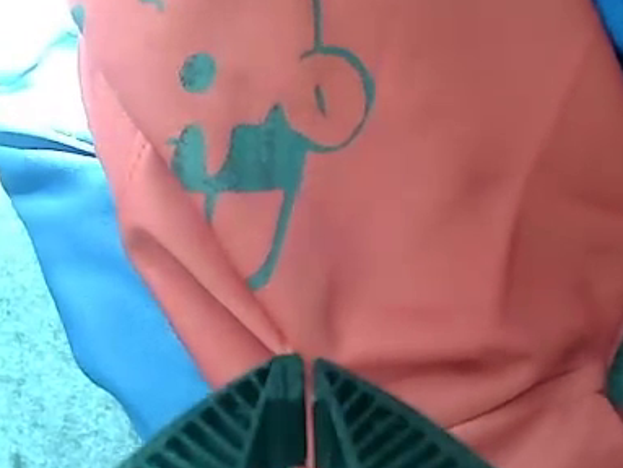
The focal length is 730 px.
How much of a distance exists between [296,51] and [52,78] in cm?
8.3

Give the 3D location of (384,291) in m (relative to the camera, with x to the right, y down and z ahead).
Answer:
(0.019, 0.015, 0.189)

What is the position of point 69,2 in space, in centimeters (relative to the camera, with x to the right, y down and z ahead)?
(-6.9, -6.6, 21.7)

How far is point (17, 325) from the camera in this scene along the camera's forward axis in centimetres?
25.9

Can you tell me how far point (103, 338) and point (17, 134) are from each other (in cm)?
6.8

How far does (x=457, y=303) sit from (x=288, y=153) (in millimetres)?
59

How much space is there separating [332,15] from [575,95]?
2.62 inches

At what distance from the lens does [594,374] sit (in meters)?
0.185

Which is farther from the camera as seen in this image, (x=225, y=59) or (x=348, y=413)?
(x=225, y=59)

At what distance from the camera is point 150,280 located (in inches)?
8.09

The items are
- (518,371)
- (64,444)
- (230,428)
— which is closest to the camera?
(230,428)

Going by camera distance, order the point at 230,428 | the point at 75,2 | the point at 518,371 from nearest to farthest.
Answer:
the point at 230,428 < the point at 518,371 < the point at 75,2

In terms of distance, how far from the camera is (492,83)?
0.191 meters

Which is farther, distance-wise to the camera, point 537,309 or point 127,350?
point 127,350

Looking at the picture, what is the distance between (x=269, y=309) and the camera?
188 millimetres

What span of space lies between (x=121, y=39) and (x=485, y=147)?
0.335 ft

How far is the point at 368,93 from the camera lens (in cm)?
19.5

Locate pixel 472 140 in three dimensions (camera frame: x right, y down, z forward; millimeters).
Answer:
(43, -25, 193)

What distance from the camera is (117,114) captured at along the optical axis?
207mm

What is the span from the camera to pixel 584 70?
0.188 metres

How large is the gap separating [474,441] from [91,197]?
0.428 feet

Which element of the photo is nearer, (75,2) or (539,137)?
(539,137)

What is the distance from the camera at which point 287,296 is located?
0.613 ft
